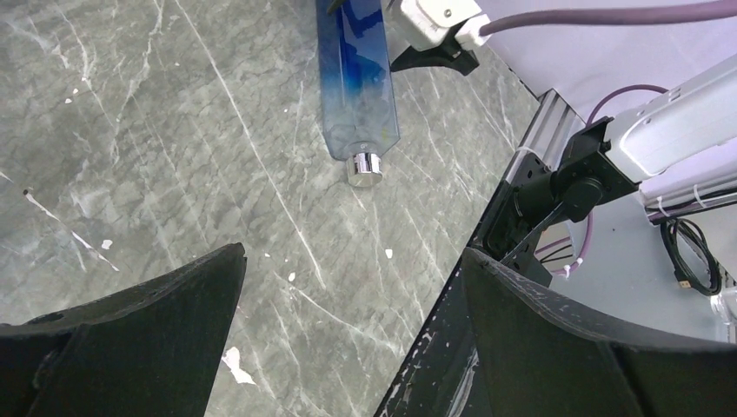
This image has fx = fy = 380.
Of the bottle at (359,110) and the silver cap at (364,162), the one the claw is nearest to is the silver cap.
